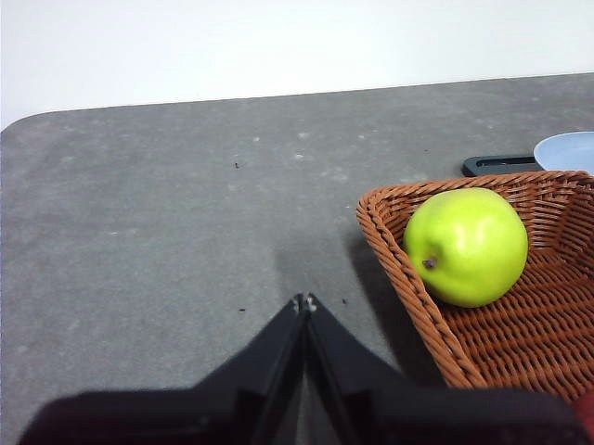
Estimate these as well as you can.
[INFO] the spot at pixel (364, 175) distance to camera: 46.9 centimeters
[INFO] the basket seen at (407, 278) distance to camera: 22.6 centimeters
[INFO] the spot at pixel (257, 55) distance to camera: 68.6 centimeters
